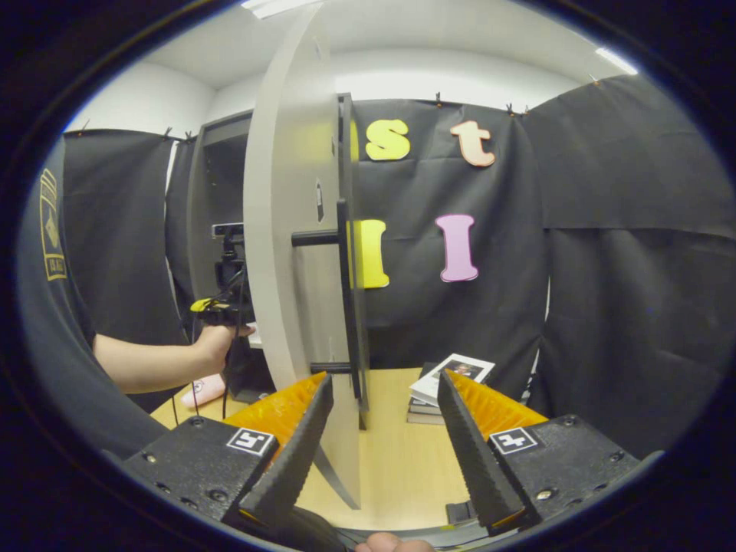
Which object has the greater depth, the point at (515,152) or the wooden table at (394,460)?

point at (515,152)

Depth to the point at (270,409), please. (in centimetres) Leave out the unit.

9.3

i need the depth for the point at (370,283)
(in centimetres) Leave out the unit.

90.9

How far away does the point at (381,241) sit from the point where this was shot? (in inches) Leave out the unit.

35.5

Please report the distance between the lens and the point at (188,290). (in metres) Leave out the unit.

0.862

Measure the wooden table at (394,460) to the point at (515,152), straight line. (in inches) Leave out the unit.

49.4

